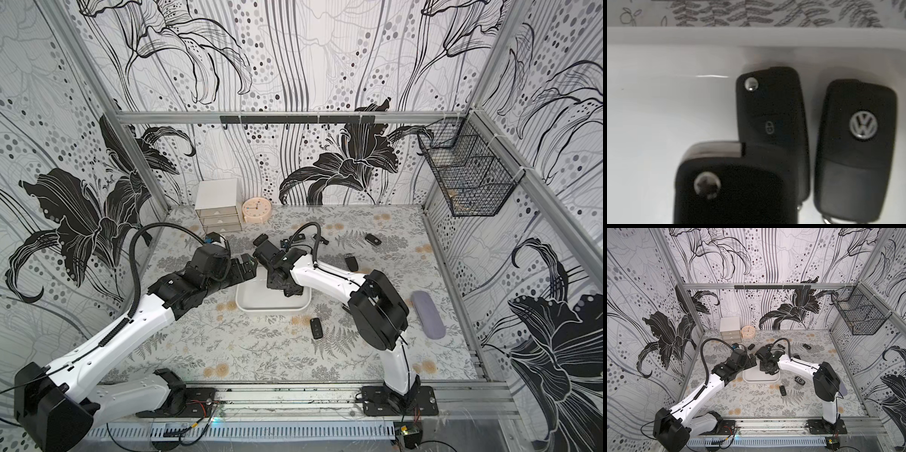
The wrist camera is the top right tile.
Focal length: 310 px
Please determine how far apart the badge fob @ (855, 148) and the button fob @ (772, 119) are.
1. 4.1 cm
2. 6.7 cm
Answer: 1
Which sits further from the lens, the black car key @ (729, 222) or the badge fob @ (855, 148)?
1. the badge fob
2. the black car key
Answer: 1
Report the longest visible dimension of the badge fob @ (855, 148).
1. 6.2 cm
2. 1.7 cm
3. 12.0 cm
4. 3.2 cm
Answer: 1
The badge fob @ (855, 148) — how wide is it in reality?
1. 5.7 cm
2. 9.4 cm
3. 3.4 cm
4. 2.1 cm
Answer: 3
